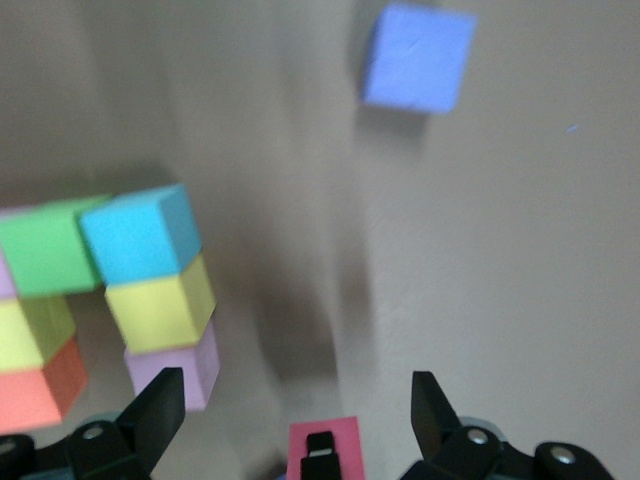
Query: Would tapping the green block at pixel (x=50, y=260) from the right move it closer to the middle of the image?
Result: No
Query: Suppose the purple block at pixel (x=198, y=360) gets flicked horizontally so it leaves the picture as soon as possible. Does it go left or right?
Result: Left
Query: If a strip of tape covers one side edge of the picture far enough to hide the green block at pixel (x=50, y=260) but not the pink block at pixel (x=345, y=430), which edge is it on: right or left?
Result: Left
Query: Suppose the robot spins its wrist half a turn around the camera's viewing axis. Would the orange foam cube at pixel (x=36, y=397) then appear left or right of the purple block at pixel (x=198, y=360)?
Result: Right
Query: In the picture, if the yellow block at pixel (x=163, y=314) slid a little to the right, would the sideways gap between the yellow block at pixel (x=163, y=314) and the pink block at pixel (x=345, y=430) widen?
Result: No
